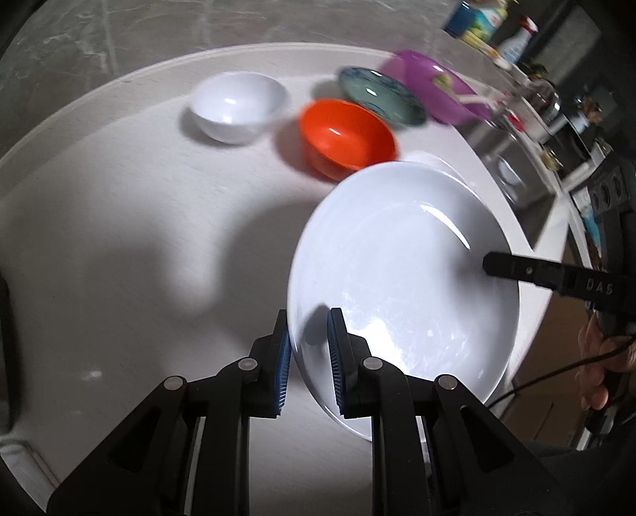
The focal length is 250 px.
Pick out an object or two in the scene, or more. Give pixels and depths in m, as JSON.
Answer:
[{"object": "white counter", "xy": [119, 238], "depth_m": 0.148}]

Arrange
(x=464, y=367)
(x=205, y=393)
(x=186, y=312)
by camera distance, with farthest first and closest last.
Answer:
(x=186, y=312) > (x=464, y=367) > (x=205, y=393)

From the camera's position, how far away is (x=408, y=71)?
366 mm

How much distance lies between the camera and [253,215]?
18.4cm

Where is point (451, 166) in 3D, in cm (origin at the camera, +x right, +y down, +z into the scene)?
(19.7, -12.7, 28.9)

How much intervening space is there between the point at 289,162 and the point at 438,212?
0.454 ft

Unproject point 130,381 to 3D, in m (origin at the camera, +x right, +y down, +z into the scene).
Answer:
(-0.124, 0.085, 0.117)

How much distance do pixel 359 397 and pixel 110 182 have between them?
0.806 feet

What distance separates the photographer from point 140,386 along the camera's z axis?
4.66 inches

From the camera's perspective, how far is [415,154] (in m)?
0.269

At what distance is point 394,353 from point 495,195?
34.8 cm

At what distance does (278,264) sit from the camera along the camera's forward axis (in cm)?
17.6

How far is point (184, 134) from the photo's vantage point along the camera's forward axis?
19.6cm

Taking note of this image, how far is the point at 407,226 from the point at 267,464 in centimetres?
17.9

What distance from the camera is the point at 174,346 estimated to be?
136mm

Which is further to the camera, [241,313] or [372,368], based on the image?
[241,313]

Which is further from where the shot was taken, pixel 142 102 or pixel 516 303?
pixel 142 102

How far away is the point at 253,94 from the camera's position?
23.9 cm
